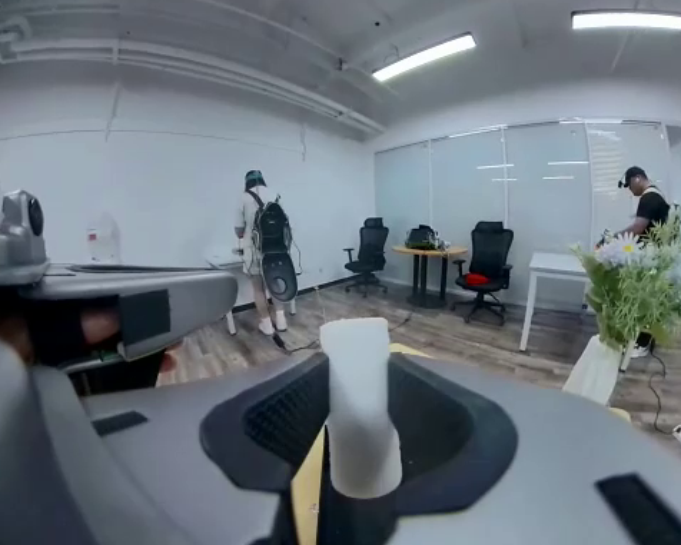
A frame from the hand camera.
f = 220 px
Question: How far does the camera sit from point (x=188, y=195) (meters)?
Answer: Approximately 2.17 meters.

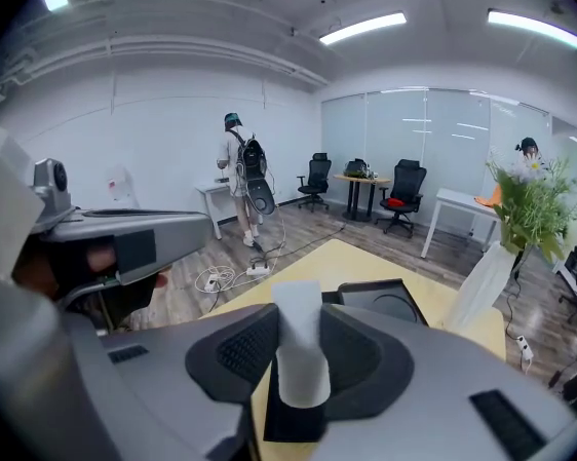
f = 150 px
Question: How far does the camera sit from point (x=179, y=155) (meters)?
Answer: Approximately 2.03 meters.

